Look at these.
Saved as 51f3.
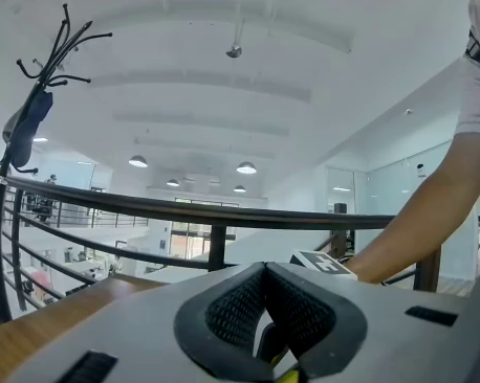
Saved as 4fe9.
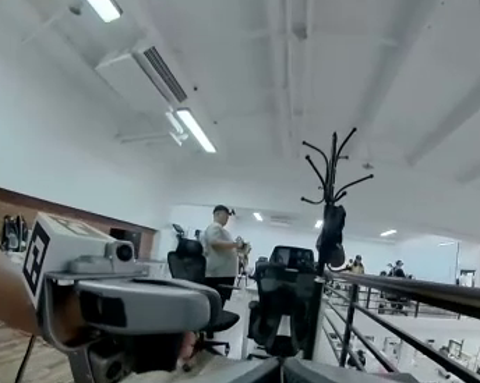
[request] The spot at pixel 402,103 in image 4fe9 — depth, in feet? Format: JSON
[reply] {"value_ft": 9.9}
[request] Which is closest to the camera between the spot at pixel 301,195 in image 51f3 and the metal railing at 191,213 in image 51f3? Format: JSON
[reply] {"value": "metal railing at 191,213 in image 51f3"}
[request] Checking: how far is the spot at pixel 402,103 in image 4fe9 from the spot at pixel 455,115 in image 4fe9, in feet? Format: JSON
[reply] {"value_ft": 3.3}
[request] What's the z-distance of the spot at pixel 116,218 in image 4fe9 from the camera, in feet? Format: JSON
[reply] {"value_ft": 13.5}
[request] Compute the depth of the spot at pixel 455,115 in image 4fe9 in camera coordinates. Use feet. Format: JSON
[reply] {"value_ft": 8.7}
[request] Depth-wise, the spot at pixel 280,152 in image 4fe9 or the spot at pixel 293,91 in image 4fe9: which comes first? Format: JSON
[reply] {"value": "spot at pixel 293,91 in image 4fe9"}
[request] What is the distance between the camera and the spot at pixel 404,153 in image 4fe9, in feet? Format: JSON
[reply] {"value_ft": 13.5}
